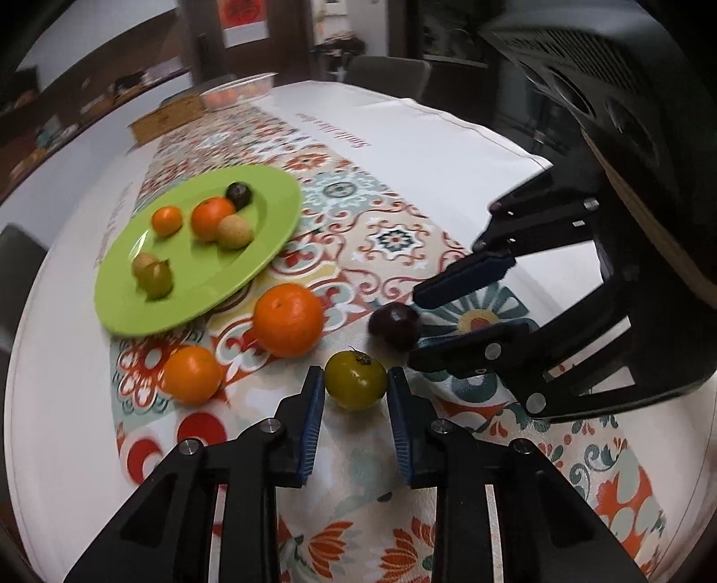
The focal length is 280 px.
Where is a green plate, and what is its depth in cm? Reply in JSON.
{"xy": [207, 272], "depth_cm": 19.0}
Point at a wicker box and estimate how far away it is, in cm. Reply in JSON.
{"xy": [187, 108], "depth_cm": 59.0}
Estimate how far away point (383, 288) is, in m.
0.18
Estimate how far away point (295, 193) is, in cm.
21.8
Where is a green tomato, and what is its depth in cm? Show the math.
Pixel: (354, 377)
Edges: (333, 355), (376, 402)
Size in the image = √((376 - 333)² + (402 - 355)²) = 64 px
Real size ≈ 2.8 cm
Depth = focal length · real size / size in the image = 280 · 2.8 / 64 = 12.2 cm
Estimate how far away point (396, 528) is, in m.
0.10
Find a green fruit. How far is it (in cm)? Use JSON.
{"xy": [155, 278], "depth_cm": 16.5}
